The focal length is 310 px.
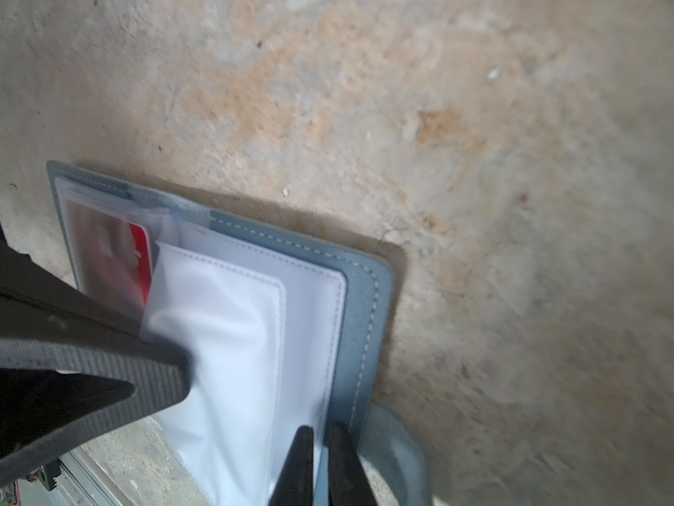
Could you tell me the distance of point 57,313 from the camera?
0.270 feet

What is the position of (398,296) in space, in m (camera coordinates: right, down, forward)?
(0.015, 0.011, 0.080)

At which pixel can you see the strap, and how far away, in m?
(400,442), 0.089 m

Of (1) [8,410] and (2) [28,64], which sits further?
(2) [28,64]

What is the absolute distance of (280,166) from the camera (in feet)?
0.285

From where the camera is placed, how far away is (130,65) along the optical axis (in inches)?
4.07

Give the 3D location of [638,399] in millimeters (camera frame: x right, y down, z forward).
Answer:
(58, 27, 63)

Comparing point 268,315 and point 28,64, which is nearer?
point 268,315

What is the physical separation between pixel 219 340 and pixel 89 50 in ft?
0.361

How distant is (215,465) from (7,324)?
0.081 meters

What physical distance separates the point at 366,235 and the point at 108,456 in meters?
0.250

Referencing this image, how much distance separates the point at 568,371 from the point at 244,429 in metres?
0.095

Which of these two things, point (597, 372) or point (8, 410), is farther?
point (8, 410)

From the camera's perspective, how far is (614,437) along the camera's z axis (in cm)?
6.7

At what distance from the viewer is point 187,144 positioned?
0.100 meters

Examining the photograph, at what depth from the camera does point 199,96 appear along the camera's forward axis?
0.094m

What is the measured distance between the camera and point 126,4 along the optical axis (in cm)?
9.8

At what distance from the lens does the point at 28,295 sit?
82 mm
